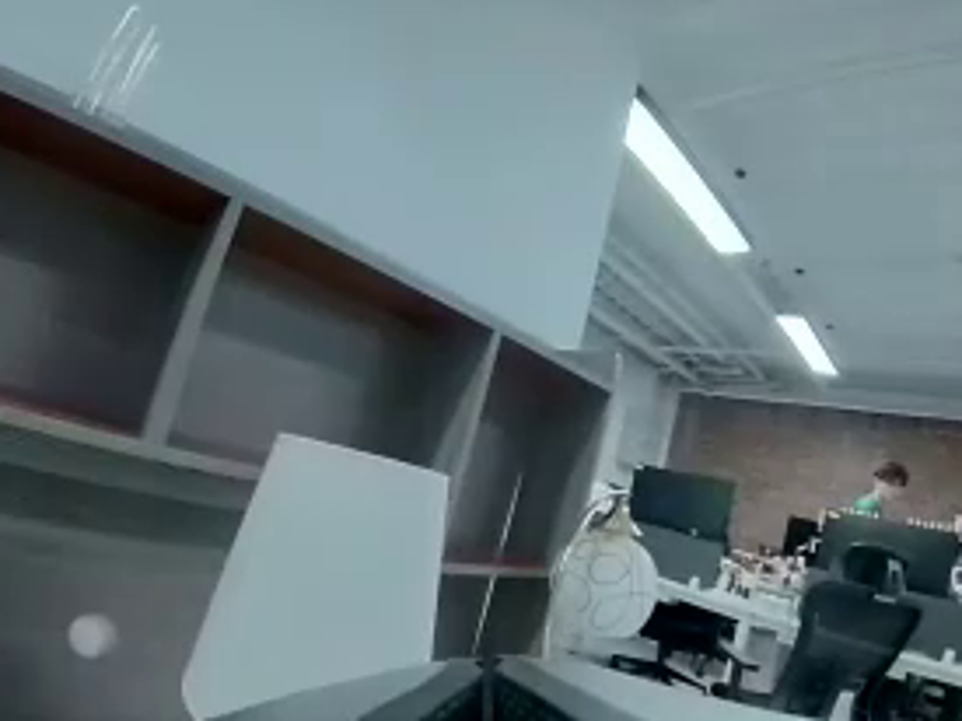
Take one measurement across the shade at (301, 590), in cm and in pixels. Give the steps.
True size ≈ 12.2 cm
Endpoints: (223, 571), (434, 623)
Size in pixels = √((434 - 223)² + (623 - 571)²) = 217 px
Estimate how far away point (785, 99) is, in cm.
187.5
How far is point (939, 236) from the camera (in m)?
2.330
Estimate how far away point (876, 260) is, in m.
2.792
